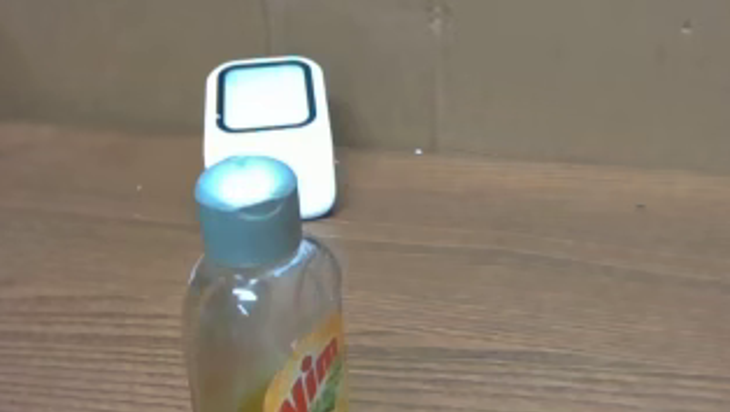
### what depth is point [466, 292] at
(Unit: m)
0.458 metres.

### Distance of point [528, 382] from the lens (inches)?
15.0 inches.

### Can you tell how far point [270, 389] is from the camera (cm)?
24.3 centimetres.

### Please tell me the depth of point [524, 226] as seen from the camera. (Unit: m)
0.526 metres.

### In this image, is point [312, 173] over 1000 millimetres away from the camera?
No.

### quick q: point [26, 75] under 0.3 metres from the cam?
No.

